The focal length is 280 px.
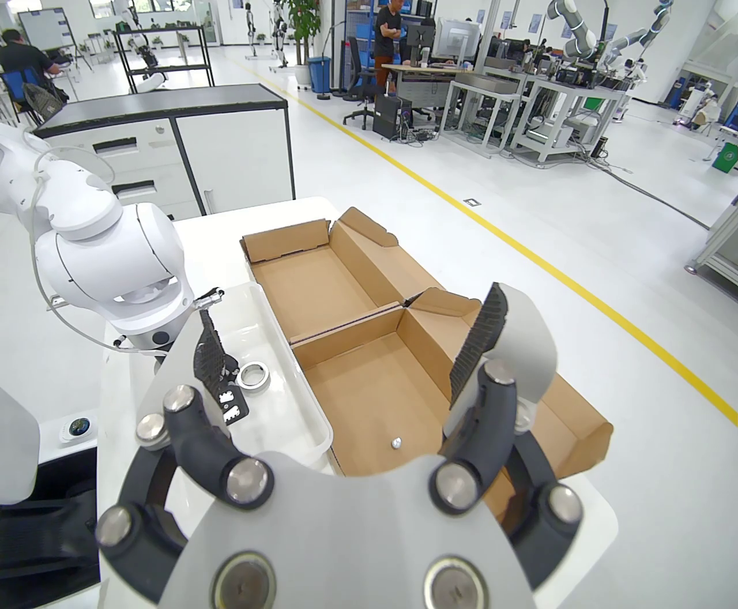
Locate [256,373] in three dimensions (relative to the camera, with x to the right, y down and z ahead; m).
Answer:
(-0.166, 0.132, 0.463)

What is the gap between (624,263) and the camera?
189.8 centimetres

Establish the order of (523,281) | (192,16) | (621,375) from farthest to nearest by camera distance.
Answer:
(192,16), (523,281), (621,375)

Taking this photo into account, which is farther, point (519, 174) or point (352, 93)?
point (352, 93)

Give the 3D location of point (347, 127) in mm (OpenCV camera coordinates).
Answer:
(-119, -2259, 3712)

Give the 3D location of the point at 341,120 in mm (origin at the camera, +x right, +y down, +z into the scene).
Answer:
(-208, -2501, 3941)

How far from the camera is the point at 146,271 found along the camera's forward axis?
24.9cm

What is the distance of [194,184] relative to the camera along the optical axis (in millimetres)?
1015

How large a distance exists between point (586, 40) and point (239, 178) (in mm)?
3712

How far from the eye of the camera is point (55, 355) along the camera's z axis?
3.980 feet

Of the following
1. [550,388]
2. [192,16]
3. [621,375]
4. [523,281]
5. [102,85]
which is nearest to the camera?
[550,388]

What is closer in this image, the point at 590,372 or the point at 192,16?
the point at 590,372

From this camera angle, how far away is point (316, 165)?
9.170 ft

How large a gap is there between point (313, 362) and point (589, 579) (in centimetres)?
122.1

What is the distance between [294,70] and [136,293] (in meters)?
6.862

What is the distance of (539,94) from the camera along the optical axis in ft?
10.144

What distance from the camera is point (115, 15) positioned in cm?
400.3

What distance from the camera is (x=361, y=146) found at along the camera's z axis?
3.234 m

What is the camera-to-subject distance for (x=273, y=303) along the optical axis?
57.0 cm

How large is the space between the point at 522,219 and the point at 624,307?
0.996 meters

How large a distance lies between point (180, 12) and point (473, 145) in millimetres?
5553

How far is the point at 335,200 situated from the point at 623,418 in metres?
2.231

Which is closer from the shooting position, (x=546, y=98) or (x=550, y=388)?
(x=550, y=388)
